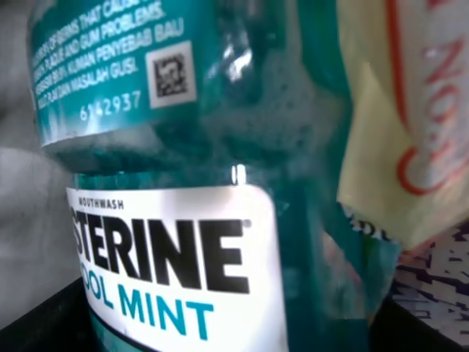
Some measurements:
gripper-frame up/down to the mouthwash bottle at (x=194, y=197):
up: 0.046 meters
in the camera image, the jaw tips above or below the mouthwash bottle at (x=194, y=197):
below
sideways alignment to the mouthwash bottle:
left: 0.002 meters
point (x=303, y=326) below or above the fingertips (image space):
below
